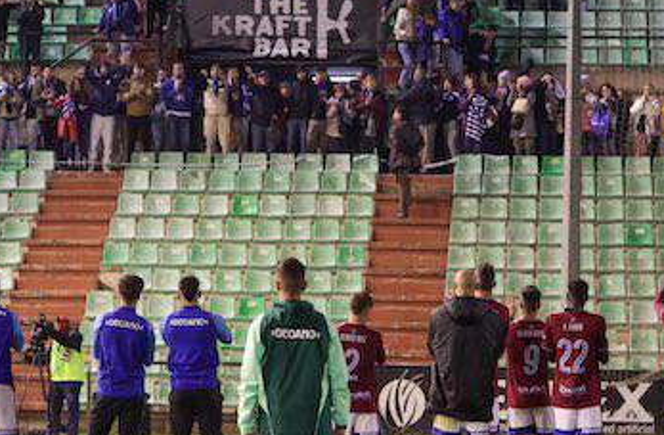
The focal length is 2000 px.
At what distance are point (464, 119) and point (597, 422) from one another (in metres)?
17.1

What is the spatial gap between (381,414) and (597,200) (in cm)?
651

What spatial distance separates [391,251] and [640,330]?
4.46 metres

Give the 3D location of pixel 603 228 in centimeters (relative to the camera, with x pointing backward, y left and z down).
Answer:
(-3260, -444, 19)

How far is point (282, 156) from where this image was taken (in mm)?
34428

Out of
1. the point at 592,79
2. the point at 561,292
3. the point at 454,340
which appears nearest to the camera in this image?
the point at 454,340

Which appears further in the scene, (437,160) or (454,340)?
(437,160)

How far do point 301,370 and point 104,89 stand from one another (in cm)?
2285

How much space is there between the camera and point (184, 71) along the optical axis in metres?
35.2

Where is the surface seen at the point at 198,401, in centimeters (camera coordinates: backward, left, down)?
(-1753, 118, 162)

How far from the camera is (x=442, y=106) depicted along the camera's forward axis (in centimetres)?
3408

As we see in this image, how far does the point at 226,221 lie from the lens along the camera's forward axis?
33.4 m

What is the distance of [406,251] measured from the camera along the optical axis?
1295 inches

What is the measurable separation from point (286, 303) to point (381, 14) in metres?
23.6

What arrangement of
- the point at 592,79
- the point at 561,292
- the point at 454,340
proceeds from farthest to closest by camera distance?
the point at 592,79 → the point at 561,292 → the point at 454,340

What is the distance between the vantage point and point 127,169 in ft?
115

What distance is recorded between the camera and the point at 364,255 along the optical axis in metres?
32.7

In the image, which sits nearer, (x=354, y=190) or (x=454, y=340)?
(x=454, y=340)

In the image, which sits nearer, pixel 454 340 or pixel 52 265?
pixel 454 340

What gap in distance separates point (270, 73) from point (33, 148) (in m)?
4.47

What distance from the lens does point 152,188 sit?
113 ft

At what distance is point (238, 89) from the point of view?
35073 millimetres

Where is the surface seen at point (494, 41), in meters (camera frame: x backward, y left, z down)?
(-36.44, -2.97, -3.21)
